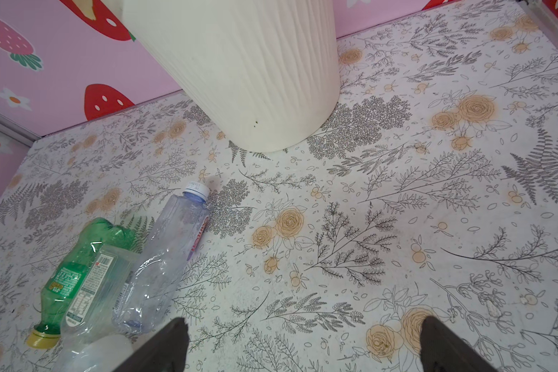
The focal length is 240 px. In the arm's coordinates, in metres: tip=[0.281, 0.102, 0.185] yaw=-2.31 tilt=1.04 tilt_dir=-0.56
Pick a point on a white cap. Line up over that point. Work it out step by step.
White cap: at (195, 188)
Where the gripper would land: (352, 342)
Error right in the image ~ -0.195 m
Error up in the image ~ 0.178 m
Image right, in the arm's axes = (cos(yaw), sin(yaw)) = (cos(-2.31), sin(-2.31)) = (-0.674, -0.739)
Image up, in the arm's axes = (-sin(yaw), cos(yaw)) = (0.739, -0.674)
Move = error right * image right + error up * image up = -0.195 * (-0.674, -0.739) + 0.178 * (0.739, -0.674) = (0.263, 0.024) m
Target = tip + move = (0.281, 0.102) + (0.263, 0.024) = (0.544, 0.126) m
Distance to move = sqrt(0.263**2 + 0.024**2) = 0.264 m
Lined up before moving (within 0.02 m)? 0.264 >= 0.02, so no
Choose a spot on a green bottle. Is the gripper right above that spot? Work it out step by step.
Green bottle: at (98, 234)
Where the gripper would land: (352, 342)
Error right in the image ~ -0.332 m
Error up in the image ~ 0.125 m
Image right, in the arm's axes = (cos(yaw), sin(yaw)) = (cos(-2.31), sin(-2.31)) = (-0.674, -0.739)
Image up, in the arm's axes = (-sin(yaw), cos(yaw)) = (0.739, -0.674)
Move = error right * image right + error up * image up = -0.332 * (-0.674, -0.739) + 0.125 * (0.739, -0.674) = (0.316, 0.161) m
Target = tip + move = (0.281, 0.102) + (0.316, 0.161) = (0.597, 0.263) m
Distance to move = sqrt(0.316**2 + 0.161**2) = 0.355 m
Lined up (within 0.02 m)? 0.355 >= 0.02, so no
